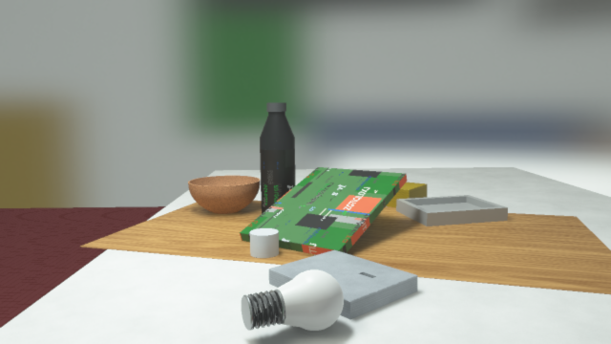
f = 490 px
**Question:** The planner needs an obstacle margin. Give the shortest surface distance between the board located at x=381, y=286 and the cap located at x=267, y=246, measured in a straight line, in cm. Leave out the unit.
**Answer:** 6

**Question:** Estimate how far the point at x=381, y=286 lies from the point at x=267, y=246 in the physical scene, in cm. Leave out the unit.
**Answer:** 17

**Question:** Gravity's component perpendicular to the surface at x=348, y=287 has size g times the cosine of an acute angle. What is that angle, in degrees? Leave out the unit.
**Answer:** 0

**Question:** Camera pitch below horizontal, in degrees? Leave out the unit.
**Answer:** 8

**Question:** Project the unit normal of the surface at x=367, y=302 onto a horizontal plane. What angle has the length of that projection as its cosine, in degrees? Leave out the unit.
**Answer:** 0

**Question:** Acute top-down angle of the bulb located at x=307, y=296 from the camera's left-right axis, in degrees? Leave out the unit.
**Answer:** 24

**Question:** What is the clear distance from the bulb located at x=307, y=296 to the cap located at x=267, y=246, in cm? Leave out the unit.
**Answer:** 16

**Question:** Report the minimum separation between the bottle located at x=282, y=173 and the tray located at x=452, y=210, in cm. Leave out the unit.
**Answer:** 16

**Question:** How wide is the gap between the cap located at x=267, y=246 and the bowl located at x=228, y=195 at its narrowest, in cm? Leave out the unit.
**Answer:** 18

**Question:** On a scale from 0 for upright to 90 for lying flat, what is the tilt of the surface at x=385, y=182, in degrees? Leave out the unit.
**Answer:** 71

